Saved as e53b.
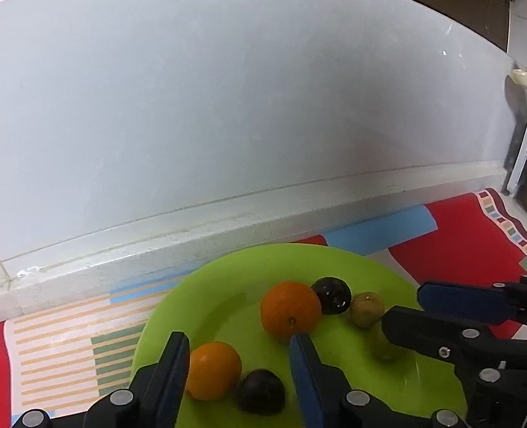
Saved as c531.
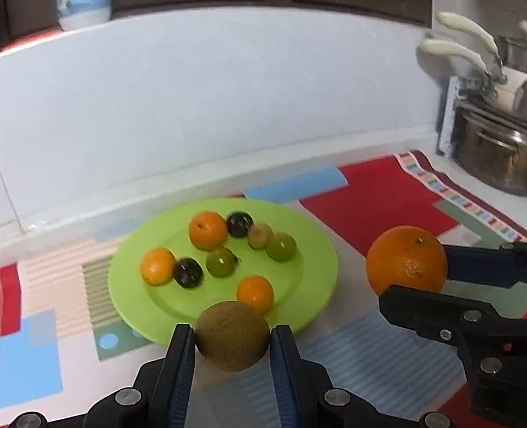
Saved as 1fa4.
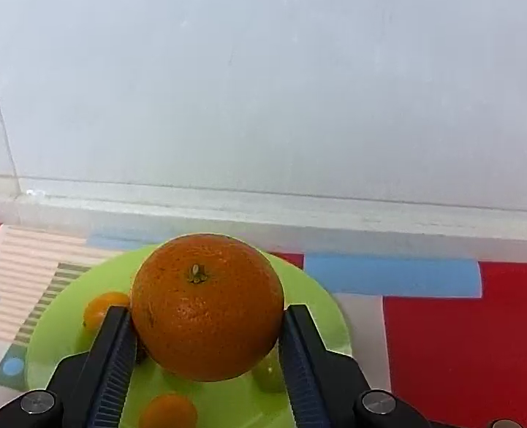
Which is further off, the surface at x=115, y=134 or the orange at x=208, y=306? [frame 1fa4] surface at x=115, y=134
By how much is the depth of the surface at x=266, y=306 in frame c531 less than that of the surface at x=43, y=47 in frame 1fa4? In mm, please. 47
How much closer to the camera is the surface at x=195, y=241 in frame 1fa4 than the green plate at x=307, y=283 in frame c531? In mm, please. 180
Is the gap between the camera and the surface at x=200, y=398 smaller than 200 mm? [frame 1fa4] No
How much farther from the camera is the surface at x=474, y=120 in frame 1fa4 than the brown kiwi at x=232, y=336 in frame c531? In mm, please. 206
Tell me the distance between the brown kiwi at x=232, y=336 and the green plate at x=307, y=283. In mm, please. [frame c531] 192
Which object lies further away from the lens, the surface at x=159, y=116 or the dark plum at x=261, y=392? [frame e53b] surface at x=159, y=116
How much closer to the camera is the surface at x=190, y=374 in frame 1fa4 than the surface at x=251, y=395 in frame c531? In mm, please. 104
